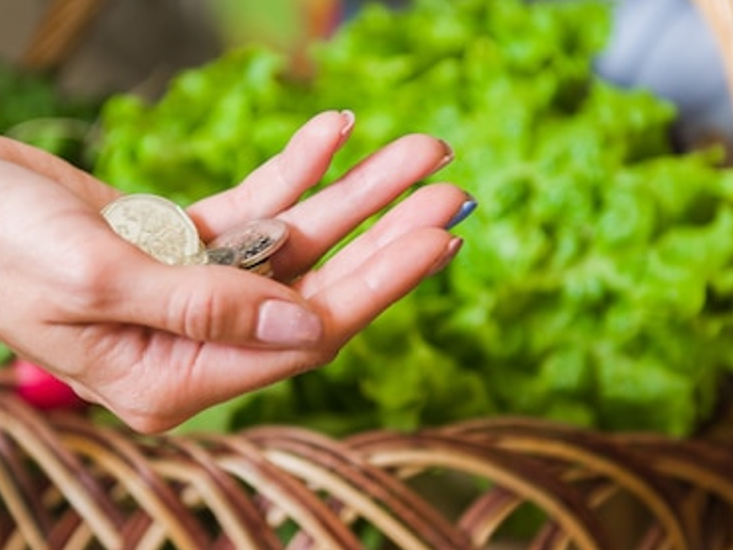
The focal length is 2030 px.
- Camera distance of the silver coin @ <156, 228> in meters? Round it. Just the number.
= 0.43
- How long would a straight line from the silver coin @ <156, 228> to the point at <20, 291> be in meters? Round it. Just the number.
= 0.04
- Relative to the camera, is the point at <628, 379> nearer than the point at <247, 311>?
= no
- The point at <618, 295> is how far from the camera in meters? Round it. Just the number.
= 0.54
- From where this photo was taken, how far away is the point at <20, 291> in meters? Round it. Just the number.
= 0.39
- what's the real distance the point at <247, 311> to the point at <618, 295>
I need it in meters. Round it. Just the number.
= 0.18
